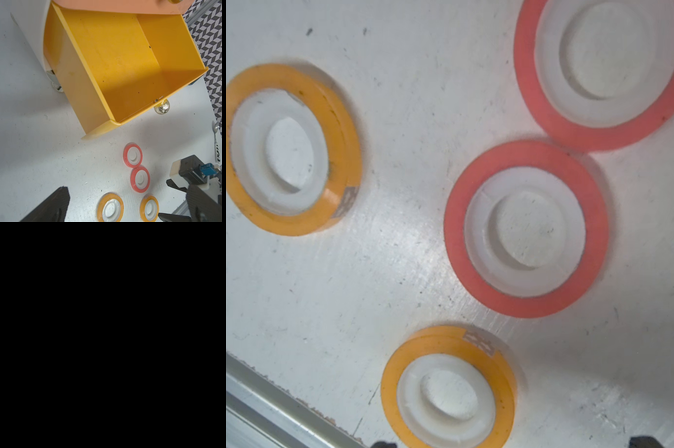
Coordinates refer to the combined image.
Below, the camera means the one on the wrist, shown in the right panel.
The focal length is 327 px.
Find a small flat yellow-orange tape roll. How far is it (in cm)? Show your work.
Location: (447, 396)
Edges: (396, 351), (505, 442)
Size in pixels = √((505 - 396)² + (442 - 351)²) = 142 px
Physical size ≈ 5.3 cm
Distance from the camera = focal length × physical size / size in pixels = 327 × 5.3 / 142 = 12.2 cm
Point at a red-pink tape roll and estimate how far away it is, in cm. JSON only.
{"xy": [526, 228], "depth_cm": 11.1}
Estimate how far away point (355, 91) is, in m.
0.112
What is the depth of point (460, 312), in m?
0.123
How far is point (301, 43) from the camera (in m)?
0.112
